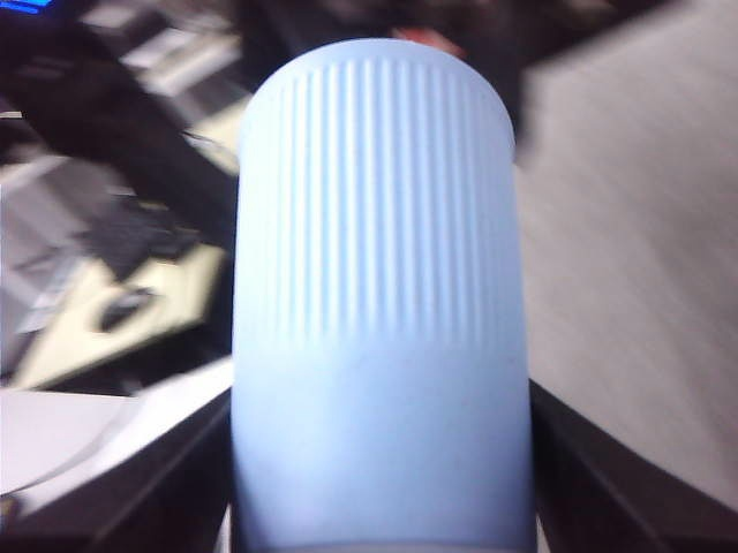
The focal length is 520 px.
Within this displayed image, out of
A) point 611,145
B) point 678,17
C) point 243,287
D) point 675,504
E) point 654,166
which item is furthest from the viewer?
point 678,17

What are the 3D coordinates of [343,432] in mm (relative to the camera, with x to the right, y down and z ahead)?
(-6, 24, 80)

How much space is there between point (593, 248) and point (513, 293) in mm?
455

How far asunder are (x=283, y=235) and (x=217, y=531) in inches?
2.46

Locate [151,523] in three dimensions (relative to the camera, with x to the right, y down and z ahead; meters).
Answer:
(-0.035, 0.038, 0.080)

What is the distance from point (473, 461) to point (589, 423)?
0.110 feet

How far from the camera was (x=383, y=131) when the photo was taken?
3.58 inches

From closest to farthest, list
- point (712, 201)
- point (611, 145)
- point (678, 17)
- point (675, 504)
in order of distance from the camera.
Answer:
point (675, 504)
point (712, 201)
point (611, 145)
point (678, 17)

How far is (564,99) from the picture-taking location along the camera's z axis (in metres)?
0.704

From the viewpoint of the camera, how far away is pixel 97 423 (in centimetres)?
68.4

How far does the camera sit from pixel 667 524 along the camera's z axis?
0.070 metres

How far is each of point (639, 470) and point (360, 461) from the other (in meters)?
0.046

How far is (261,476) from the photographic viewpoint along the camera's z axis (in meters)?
0.085

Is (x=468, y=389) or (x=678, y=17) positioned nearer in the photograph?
(x=468, y=389)

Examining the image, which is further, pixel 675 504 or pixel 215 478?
pixel 215 478

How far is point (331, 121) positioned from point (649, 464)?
3.13 inches

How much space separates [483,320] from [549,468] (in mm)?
36

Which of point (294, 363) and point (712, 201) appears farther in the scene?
point (712, 201)

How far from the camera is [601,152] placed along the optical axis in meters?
0.599

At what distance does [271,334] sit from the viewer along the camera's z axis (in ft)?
0.289

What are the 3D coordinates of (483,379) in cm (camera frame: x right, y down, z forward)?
(1.7, 1.7, 8.7)

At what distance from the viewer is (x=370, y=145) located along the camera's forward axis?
3.54 inches

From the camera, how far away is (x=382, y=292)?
84mm
